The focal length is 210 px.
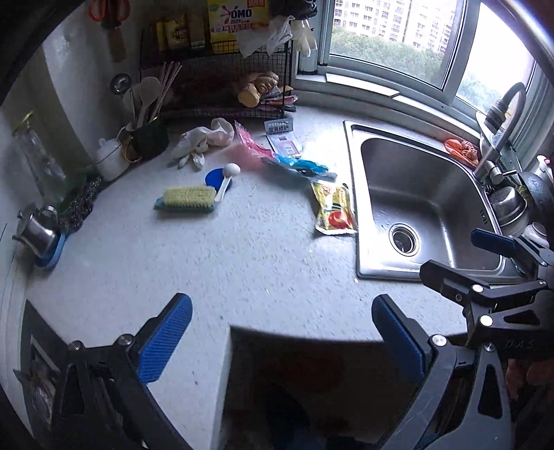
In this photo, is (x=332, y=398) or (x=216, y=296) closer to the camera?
(x=216, y=296)

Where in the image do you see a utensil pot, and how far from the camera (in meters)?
(149, 136), 0.342 meters

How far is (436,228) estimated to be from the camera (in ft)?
1.689

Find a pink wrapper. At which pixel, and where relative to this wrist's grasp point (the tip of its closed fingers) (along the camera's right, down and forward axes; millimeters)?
[249,145], offset (-51, -185, 210)

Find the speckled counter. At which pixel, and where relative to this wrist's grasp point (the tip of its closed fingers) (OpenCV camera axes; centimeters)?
(242, 262), offset (-4.5, 0.3, 13.3)

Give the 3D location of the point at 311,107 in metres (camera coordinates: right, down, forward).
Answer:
(0.087, -0.331, 0.486)

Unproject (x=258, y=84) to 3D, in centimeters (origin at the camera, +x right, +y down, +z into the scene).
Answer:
(-4.6, -32.3, 37.8)

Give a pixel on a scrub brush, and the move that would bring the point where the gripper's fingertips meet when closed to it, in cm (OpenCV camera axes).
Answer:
(187, 199), offset (-13.5, -8.4, 15.9)

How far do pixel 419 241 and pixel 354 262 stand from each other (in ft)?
1.202

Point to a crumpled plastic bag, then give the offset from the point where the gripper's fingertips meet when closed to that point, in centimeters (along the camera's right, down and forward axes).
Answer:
(203, 138), offset (-13.9, -20.7, 21.3)

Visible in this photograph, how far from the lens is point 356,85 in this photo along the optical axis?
424mm

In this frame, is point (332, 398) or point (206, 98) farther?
point (332, 398)

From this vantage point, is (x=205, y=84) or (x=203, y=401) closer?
(x=203, y=401)

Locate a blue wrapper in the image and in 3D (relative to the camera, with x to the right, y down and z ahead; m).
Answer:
[298, 168], at (0.030, -0.099, 0.316)

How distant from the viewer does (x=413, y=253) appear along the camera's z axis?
1.551 ft

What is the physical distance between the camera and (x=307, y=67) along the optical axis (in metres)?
0.447

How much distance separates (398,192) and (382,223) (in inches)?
5.29

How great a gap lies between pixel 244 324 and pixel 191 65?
1.885 ft

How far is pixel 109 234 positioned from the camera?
281 mm

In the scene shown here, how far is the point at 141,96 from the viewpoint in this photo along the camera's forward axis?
0.309 meters

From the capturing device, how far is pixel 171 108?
404 mm

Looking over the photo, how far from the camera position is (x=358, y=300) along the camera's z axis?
0.781 feet

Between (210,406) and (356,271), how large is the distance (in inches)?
9.69
